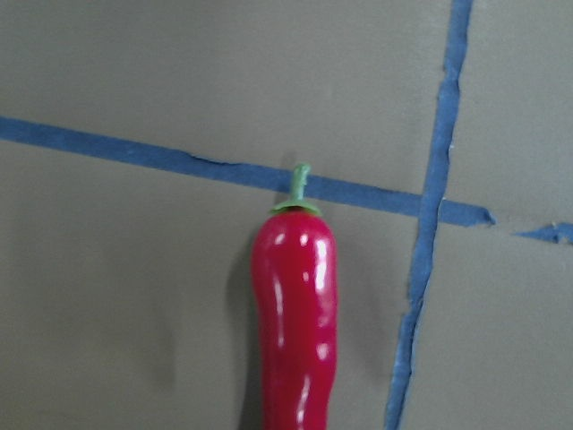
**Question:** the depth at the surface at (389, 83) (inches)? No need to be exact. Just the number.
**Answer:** 7

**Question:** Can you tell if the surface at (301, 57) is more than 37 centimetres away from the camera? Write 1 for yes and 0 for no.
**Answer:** 0

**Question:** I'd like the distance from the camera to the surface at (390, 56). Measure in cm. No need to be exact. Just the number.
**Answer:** 19

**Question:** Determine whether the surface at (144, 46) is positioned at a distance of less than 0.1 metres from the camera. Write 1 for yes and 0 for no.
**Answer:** 0

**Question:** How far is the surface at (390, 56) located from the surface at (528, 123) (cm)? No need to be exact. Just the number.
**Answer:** 7

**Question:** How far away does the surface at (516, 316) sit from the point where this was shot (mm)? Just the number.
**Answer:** 182

